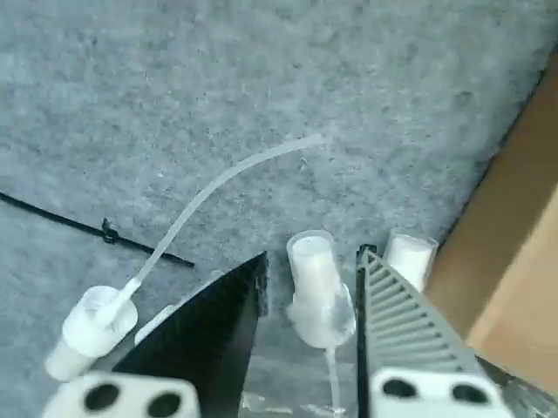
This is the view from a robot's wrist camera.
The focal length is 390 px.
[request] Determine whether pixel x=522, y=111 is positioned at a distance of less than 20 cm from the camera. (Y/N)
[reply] Y
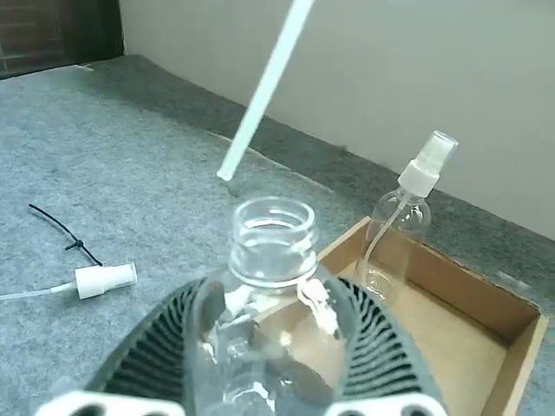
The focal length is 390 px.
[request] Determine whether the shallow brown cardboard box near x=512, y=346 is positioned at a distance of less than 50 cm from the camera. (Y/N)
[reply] Y
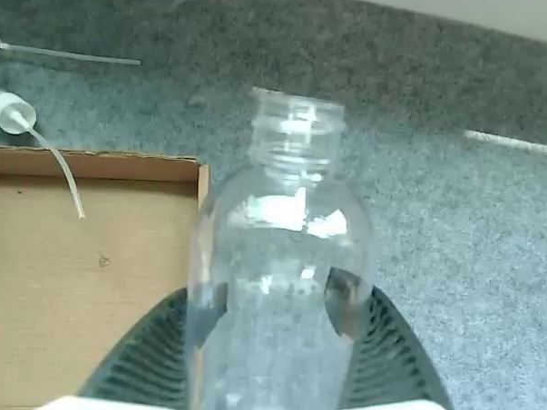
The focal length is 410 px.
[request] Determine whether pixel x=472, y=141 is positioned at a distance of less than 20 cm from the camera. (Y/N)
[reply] N
